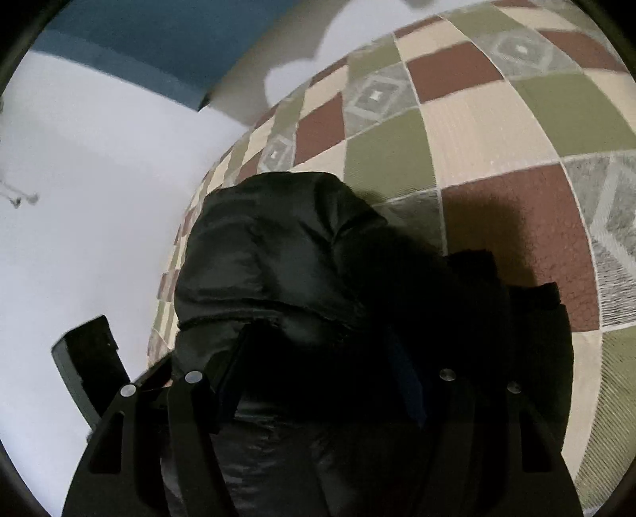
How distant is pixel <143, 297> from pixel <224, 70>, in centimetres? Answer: 99 cm.
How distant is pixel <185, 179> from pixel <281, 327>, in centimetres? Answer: 103 cm.
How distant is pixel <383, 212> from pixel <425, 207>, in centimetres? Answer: 4 cm.
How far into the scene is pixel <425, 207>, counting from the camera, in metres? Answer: 0.17 m.
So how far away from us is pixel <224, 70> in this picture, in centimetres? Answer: 36 cm.
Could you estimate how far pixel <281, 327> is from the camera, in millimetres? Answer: 137 mm.
